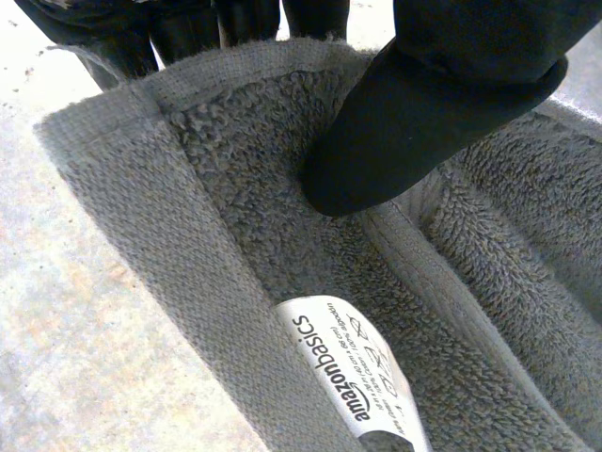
Q1. Looking at this photo, what's the depth of pixel (95, 289)? No need to be exact.
A1. 60 cm

Q2. How far does pixel (27, 184) lie from the point of view of this shot? No need to be exact.
A2. 59 cm

Q3. What's the distance to pixel (14, 247) from the camera position? No need to be exact.
A3. 57 cm

Q4. How far is pixel (203, 424) from me, looking through this camera? No need to be exact.
A4. 61 cm

Q5. What depth does the camera see pixel (41, 393) at? No need to be exact.
A5. 56 cm

Q6. Tell me the distance between the camera and pixel (64, 282). No need to be exact.
A6. 59 cm

Q7. Along the viewing direction, how far away is pixel (94, 301)? No need to be exact.
A7. 59 cm

